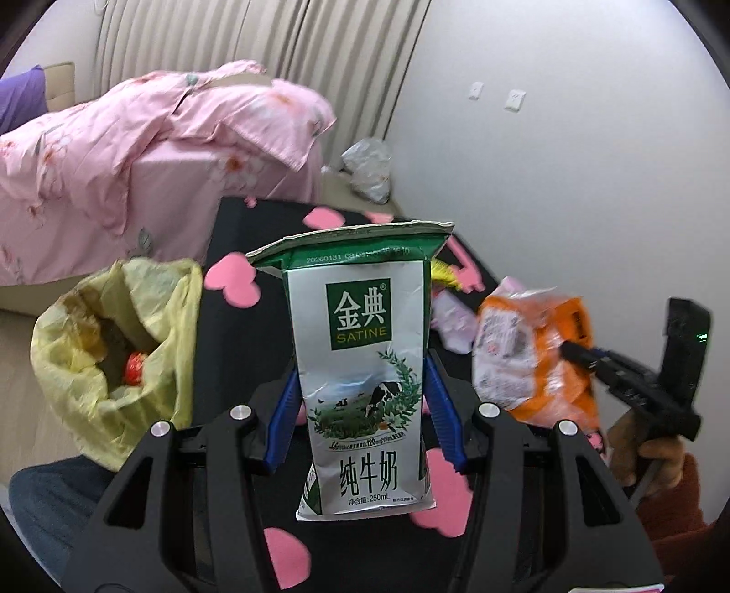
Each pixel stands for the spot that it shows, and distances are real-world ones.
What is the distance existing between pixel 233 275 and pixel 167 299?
0.086 metres

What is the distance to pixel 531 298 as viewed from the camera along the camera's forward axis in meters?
0.234

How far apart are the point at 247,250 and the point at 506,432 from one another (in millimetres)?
347

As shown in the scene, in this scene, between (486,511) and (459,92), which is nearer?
(486,511)

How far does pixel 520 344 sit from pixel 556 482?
207 mm

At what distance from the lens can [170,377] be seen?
20.1 centimetres

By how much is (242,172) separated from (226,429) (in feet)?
1.660

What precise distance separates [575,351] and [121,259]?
820 millimetres

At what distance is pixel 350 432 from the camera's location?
0.103 metres

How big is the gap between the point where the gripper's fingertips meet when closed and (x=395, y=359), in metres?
0.032

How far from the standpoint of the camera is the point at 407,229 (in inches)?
3.81

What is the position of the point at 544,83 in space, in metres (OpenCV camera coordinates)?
(0.665, -0.760, 0.638)

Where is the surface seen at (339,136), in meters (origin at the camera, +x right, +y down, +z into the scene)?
(-0.178, -1.258, 2.026)

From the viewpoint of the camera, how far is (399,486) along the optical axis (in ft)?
0.344

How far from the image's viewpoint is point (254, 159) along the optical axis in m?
0.448

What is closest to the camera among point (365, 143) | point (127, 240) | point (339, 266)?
point (339, 266)

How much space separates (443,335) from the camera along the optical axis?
13.36 inches

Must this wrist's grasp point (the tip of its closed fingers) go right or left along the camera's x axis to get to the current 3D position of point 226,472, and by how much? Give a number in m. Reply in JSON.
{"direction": "left", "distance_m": 0.032}

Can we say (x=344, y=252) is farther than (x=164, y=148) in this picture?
No

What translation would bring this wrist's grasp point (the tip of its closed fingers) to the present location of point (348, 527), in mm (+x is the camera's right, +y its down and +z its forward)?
(-9, 138, 20)

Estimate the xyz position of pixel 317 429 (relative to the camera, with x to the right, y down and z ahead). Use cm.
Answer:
(-1.8, 5.5, 10.1)

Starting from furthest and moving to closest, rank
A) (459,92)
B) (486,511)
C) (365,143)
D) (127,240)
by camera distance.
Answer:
1. (365,143)
2. (459,92)
3. (127,240)
4. (486,511)

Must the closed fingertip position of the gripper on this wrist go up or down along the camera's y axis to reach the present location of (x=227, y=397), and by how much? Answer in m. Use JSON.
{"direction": "down", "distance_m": 0.052}

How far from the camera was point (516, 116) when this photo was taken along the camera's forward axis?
808 millimetres

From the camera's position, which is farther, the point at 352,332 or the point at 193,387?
the point at 193,387

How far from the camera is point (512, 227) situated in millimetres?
906

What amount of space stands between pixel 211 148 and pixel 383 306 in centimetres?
52.2
